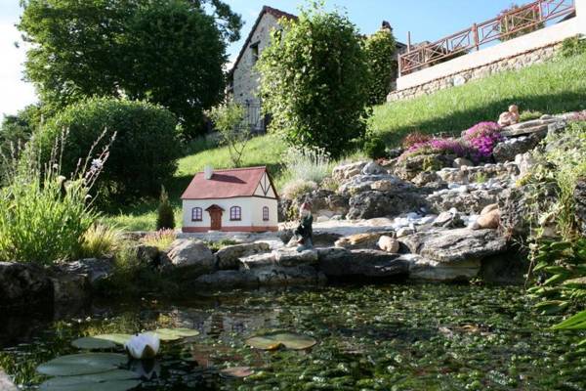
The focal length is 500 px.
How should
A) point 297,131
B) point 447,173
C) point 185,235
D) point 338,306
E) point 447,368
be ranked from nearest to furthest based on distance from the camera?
point 447,368 → point 338,306 → point 185,235 → point 447,173 → point 297,131

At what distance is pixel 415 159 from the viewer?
12070 millimetres

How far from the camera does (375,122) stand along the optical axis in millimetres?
17891

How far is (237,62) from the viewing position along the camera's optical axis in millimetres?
31156

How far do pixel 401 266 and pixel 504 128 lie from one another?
7518 mm

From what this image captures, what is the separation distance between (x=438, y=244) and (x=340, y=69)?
27.9 ft

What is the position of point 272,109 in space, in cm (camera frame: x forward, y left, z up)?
(1513, 61, 259)

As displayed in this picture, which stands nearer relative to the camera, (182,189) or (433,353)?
(433,353)

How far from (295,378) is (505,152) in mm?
10361

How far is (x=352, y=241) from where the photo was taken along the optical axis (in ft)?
26.5

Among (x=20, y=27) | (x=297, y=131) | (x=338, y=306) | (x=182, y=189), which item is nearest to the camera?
(x=338, y=306)

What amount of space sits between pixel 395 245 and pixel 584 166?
3.12 m

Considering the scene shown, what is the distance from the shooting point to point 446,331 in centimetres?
402

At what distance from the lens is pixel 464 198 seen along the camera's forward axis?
964 cm

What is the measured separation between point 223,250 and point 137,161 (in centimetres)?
1002

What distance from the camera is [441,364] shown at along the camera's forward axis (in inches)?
127

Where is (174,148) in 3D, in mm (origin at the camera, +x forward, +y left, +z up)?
(16938, 4018, 1604)

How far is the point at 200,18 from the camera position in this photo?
27.8 metres

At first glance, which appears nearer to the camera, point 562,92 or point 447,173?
point 447,173

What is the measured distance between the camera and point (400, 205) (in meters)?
10.3

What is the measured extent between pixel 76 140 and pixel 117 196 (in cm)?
231

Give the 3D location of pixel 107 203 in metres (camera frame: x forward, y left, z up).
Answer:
(16.52, 6.11, -0.27)

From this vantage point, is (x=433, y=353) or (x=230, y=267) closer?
(x=433, y=353)
